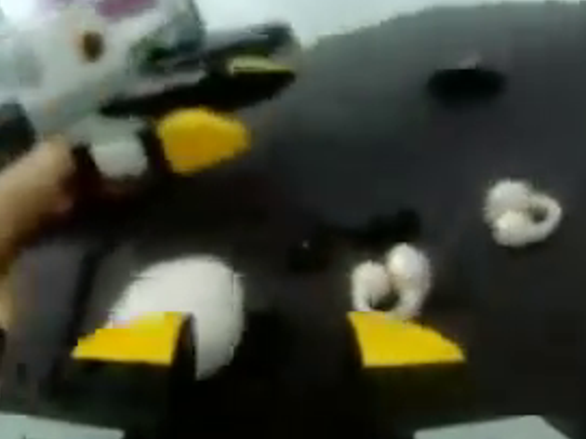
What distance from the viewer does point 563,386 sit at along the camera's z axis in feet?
0.34

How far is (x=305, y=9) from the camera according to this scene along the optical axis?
118.8cm

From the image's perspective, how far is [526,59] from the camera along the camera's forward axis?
0.34m

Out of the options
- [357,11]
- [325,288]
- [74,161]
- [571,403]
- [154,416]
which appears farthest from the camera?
[357,11]

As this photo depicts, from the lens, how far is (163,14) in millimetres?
675

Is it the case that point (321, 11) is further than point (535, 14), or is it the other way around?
point (321, 11)

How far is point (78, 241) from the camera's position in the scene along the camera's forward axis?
0.29 m

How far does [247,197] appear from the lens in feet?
0.91

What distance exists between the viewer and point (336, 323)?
0.526 feet

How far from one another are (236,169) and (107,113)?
0.10 metres

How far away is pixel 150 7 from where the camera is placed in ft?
2.20

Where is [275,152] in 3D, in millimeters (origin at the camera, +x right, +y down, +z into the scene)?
(-13, -49, 334)

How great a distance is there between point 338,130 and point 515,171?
15.7 cm

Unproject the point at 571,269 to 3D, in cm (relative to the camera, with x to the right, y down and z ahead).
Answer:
(9.4, 2.2, 13.6)

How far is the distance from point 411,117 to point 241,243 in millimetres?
158

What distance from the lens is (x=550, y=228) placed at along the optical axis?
0.15m

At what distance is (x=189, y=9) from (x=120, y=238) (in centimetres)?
221.6

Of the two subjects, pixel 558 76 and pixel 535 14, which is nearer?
pixel 558 76

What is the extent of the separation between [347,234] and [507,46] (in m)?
0.31

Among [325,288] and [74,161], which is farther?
[74,161]

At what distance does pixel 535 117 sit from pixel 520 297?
0.15 m

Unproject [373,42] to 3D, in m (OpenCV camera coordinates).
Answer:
(0.119, -0.254, 0.623)

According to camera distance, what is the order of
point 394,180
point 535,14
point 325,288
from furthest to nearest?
point 535,14 → point 394,180 → point 325,288
